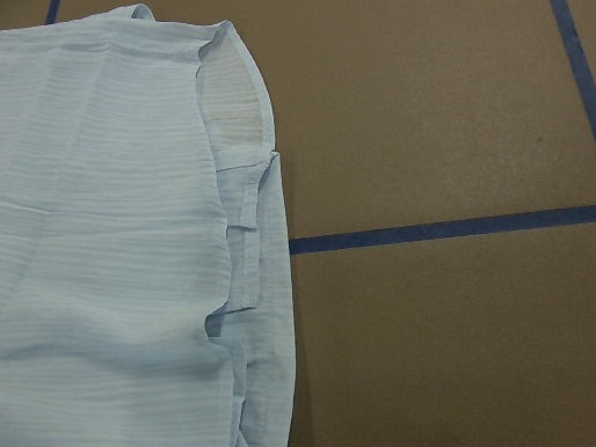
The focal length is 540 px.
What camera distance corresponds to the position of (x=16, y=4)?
49.9cm

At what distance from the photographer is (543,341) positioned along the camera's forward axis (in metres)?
0.263

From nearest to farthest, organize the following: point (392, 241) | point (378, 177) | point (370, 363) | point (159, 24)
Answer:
point (370, 363) → point (392, 241) → point (378, 177) → point (159, 24)

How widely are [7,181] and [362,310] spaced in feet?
0.907

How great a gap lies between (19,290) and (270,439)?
0.600 feet

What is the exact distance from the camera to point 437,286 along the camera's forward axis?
287mm

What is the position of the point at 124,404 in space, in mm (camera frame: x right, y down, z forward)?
(-94, 99, 287)

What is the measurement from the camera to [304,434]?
0.264 metres

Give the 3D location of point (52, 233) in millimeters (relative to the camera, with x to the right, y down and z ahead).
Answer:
(-162, 7, 352)

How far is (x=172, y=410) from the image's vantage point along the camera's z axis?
0.280m

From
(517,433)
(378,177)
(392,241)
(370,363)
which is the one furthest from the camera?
(378,177)

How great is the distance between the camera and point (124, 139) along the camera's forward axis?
0.387 meters

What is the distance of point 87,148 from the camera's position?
39.0 centimetres

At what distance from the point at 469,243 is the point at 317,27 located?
0.671 feet

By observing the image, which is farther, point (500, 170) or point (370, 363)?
point (500, 170)

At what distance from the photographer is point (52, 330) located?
31.2 cm

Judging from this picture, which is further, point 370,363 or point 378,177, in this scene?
point 378,177

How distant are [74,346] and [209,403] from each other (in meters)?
0.092

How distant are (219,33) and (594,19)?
0.260m

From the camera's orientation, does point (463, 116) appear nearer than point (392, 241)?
No

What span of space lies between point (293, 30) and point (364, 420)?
11.10 inches

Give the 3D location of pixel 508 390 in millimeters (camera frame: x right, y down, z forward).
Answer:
(100, 80, 255)

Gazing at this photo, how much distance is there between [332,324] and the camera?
0.948ft
